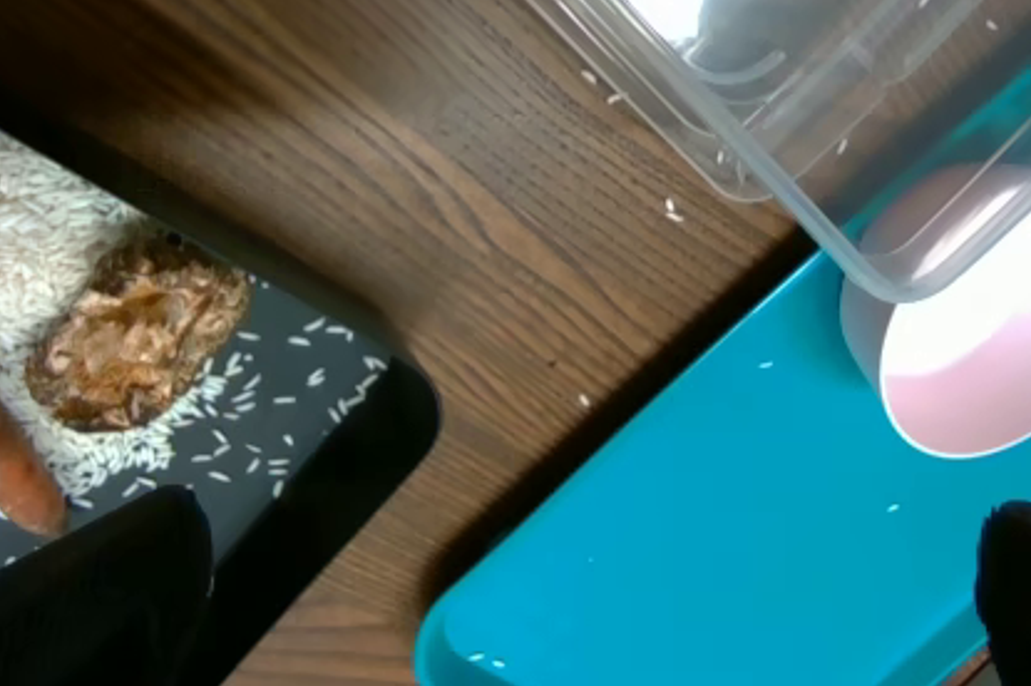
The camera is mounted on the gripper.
- For a robot that picked up the teal tray near [746, 555], which way would it carry it to reach the brown chunk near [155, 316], left or right in the frame?
- Left
- Would a 8.9 cm gap between the fingers be too small for the brown chunk?
- No
- From the camera's view, to reach the teal tray near [746, 555], which way must the black tray near [281, 538] travel horizontally?
- Right
- If a person carried the teal tray near [746, 555] to the brown chunk, would they be moving it farther from the camera or closer to the camera?
- Closer
- To get to the black tray near [281, 538], what vertical direction in the photo does the brown chunk need to move in?
- Down
